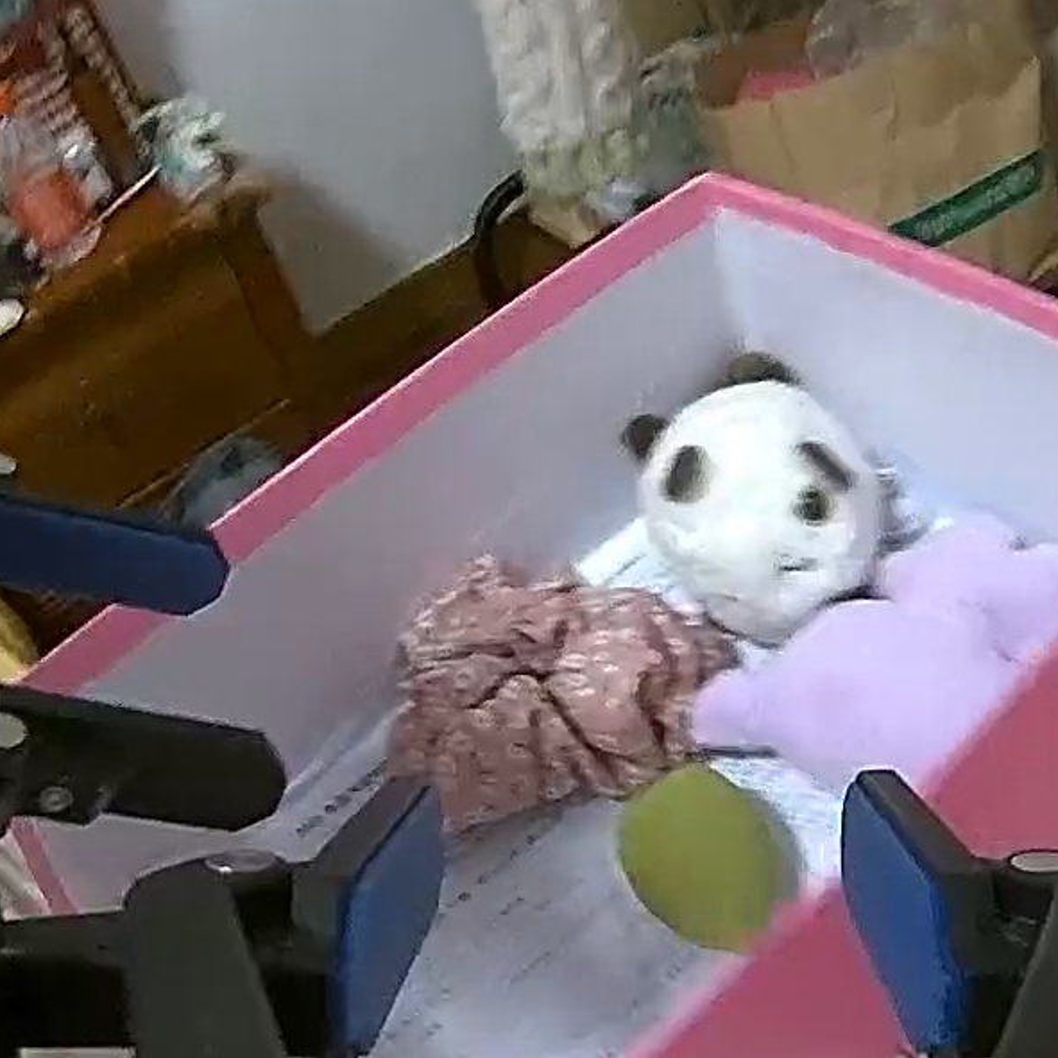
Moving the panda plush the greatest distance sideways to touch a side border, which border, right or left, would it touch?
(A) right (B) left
B
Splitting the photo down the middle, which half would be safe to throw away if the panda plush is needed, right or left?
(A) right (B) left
B
